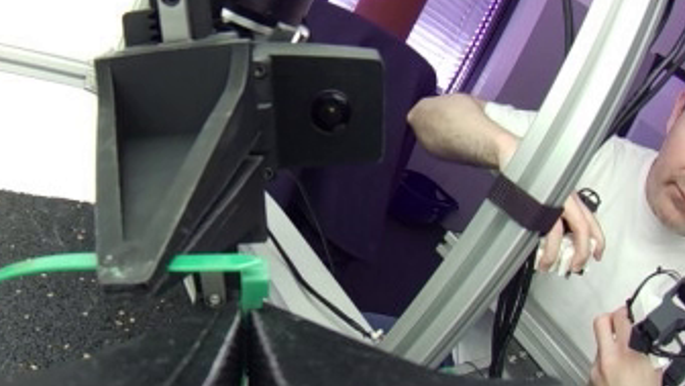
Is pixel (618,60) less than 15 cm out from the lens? No
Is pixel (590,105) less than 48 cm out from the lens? Yes
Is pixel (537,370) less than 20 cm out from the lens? No
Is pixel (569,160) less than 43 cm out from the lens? Yes
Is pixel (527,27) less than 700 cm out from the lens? Yes
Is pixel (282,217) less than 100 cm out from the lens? Yes
